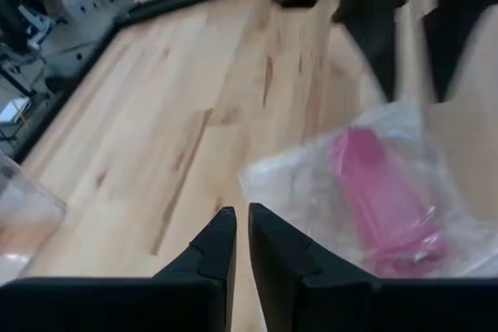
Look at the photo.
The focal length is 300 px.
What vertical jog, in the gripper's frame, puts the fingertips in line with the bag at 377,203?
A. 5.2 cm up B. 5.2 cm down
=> B.
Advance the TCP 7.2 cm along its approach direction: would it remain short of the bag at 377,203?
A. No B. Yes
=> B.
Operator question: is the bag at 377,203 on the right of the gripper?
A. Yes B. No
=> A.
